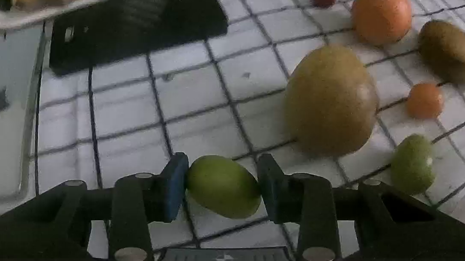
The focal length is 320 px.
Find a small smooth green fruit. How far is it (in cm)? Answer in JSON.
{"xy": [220, 184], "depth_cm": 12.6}
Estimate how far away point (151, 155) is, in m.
0.188
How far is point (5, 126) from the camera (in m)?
0.189
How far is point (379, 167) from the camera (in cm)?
17.9
